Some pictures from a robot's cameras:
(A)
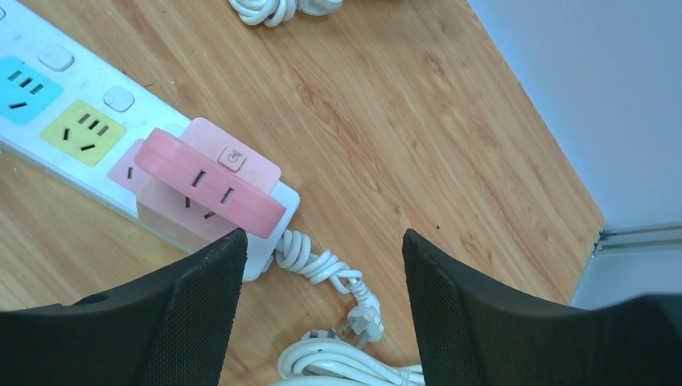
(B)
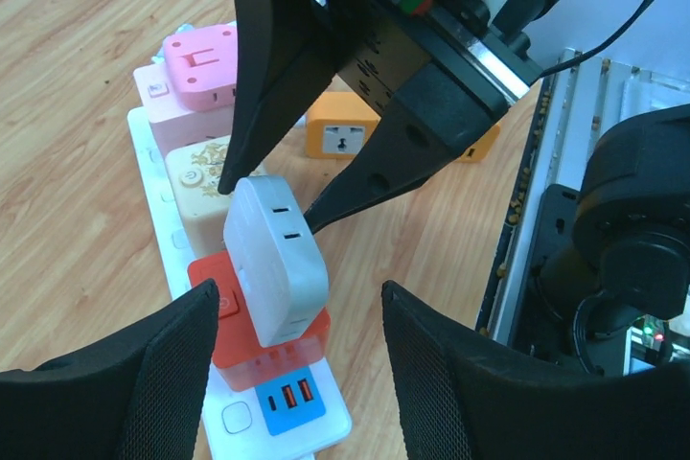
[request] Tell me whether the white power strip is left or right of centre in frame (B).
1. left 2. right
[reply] 1. left
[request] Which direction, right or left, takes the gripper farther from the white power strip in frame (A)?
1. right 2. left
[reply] 1. right
